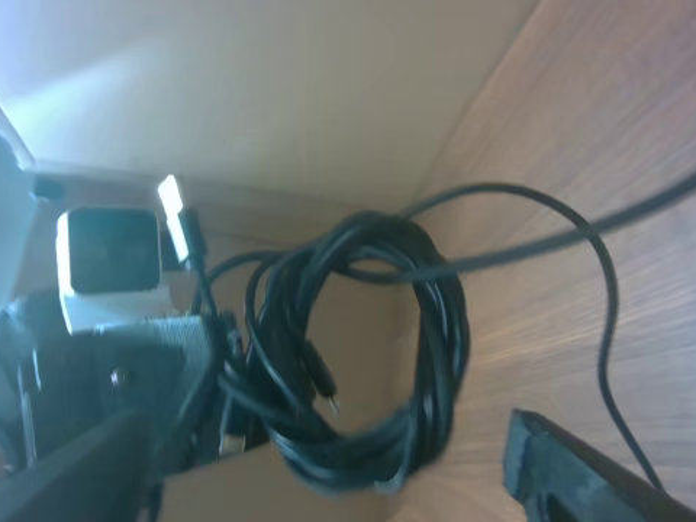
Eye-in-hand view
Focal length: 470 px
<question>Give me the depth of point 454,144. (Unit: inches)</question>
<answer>~28.7 inches</answer>
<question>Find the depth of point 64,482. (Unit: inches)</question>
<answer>~2.5 inches</answer>
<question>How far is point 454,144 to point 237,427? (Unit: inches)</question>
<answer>~24.9 inches</answer>
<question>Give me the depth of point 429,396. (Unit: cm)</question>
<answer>~12.7 centimetres</answer>
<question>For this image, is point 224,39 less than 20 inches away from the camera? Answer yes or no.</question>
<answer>no</answer>
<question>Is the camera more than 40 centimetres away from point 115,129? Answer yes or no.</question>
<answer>yes</answer>
